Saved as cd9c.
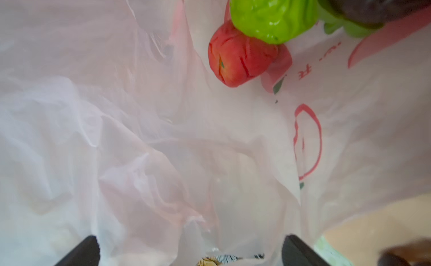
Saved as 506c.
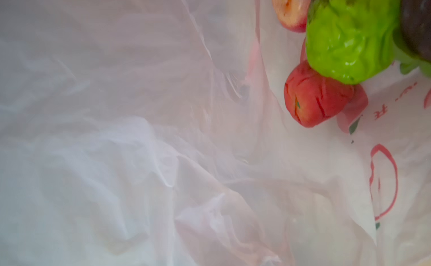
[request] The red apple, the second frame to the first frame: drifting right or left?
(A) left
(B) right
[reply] (A) left
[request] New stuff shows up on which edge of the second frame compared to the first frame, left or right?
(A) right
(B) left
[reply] (B) left
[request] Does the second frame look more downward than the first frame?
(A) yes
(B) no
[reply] (B) no
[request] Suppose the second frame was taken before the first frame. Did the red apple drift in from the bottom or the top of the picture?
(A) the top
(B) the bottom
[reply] (B) the bottom
